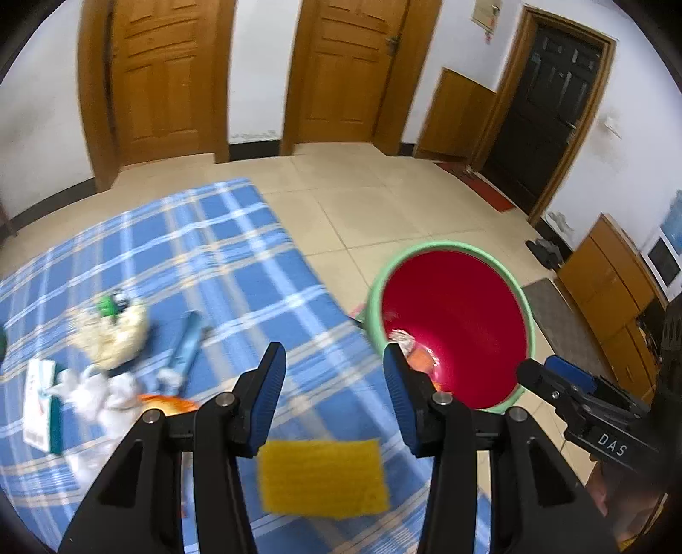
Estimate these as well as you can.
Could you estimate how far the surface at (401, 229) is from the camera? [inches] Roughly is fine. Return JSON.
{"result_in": 52}

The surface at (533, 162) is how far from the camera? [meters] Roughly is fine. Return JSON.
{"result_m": 1.70}

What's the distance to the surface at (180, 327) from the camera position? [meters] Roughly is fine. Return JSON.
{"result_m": 0.20}

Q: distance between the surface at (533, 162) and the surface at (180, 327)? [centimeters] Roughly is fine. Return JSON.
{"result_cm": 269}

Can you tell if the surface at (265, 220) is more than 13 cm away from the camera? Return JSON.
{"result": true}

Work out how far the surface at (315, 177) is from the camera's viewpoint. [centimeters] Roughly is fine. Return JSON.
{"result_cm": 150}

